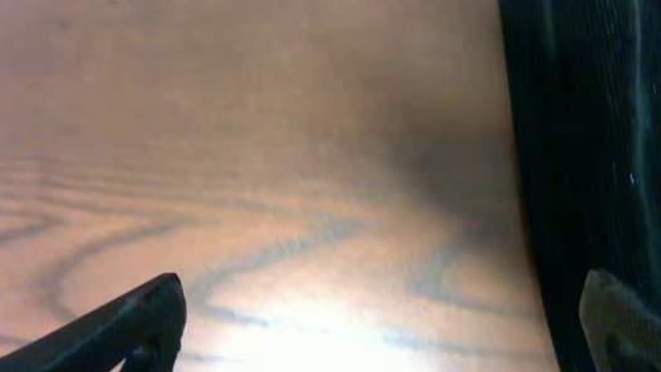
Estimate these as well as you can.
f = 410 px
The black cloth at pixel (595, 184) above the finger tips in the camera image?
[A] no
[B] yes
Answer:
B
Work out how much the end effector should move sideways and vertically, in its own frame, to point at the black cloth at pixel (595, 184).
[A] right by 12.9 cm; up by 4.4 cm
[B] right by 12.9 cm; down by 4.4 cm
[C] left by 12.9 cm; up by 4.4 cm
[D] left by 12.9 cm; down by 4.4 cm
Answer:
B
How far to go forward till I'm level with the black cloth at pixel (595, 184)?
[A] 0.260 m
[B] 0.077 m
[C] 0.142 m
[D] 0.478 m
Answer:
C
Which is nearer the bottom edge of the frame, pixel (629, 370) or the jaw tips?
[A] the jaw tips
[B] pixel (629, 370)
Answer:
B
